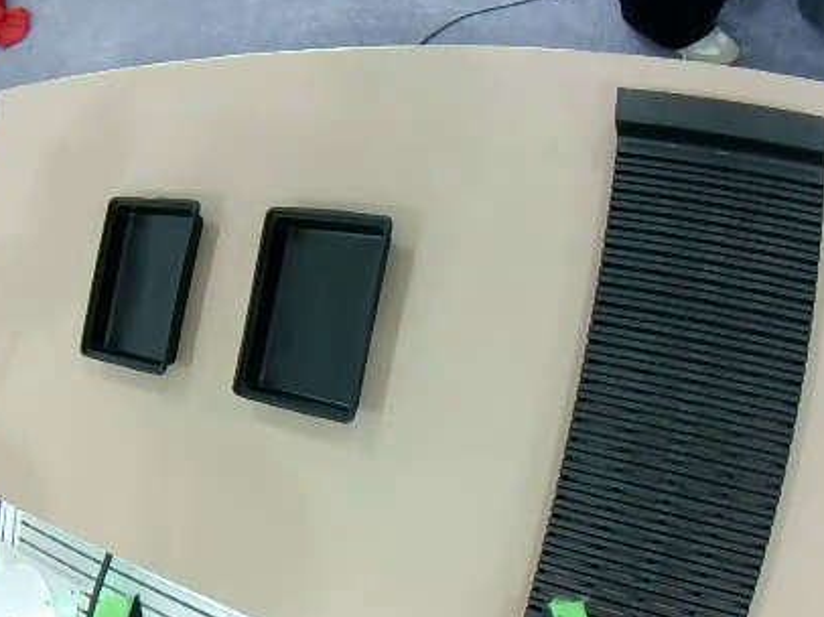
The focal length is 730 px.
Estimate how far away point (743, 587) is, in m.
0.486
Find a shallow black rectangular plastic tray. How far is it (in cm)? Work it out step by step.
Pixel: (319, 272)
Edges: (293, 408), (331, 211)
Size in pixels = √((331 − 293)² + (408 − 211)²) = 201 px
Real size ≈ 18.9 cm
Depth = focal length × real size ÷ size in pixels = 730 × 18.9 ÷ 201 = 68.6 cm
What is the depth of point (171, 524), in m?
0.784
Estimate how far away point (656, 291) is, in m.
0.525
